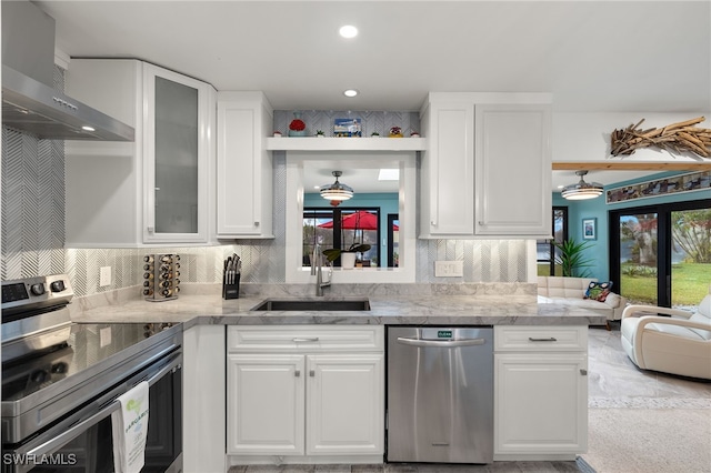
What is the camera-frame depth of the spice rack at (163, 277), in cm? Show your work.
Edges: (161, 253), (161, 301)
Real size across the line of sight ≈ 31.4 cm
Apparent size = 301 − 253 = 48 px
Focal length ≈ 380 px
Distance = focal length × real size / apparent size = 380 × 31.4 / 48 = 248.6 cm
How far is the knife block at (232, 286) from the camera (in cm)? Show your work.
Edges: (232, 274), (231, 299)
Real size across the line of sight ≈ 17.4 cm
Apparent size = √((232 − 231)² + (299 − 274)²) = 25 px
Distance = focal length × real size / apparent size = 380 × 17.4 / 25 = 264.5 cm
